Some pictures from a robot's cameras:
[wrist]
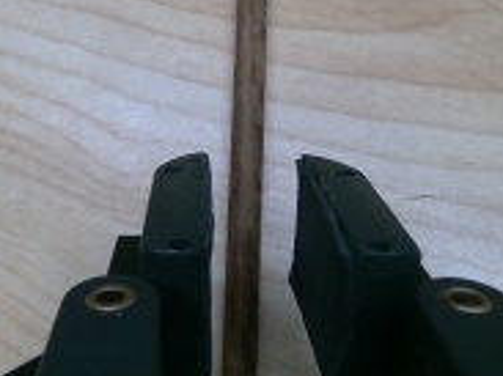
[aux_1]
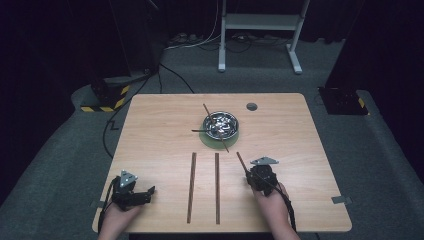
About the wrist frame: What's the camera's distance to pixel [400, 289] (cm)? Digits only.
7.4

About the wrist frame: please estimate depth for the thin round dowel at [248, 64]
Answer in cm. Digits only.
14.2

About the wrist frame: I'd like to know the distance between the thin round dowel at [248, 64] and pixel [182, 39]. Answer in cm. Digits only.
1.9

